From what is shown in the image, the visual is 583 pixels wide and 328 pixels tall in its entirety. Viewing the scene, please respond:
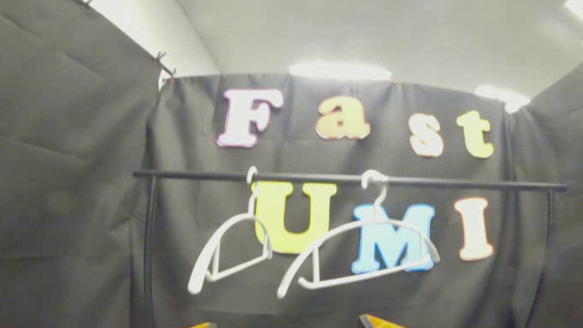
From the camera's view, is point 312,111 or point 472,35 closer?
point 312,111

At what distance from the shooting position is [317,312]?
32.28 inches

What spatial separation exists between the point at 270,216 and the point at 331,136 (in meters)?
0.469

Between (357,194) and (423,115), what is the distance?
1.658 feet

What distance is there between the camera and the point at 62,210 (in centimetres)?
68.9

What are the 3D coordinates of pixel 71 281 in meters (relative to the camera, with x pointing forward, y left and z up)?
(0.620, 0.769, -0.441)

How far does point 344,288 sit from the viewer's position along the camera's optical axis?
0.852 m

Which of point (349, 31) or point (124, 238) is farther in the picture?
point (349, 31)

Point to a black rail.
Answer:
(347, 179)

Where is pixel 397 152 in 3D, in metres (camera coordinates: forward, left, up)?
(1.053, -0.431, 0.057)

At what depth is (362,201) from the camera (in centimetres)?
105.7

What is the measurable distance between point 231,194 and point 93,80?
87.0 cm

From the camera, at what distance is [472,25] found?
5.884 ft

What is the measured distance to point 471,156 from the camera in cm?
99.0

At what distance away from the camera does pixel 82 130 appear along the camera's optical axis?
2.755 feet

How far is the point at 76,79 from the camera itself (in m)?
0.814

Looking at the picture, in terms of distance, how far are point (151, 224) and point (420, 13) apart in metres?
2.661

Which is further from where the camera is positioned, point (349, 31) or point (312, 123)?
point (349, 31)
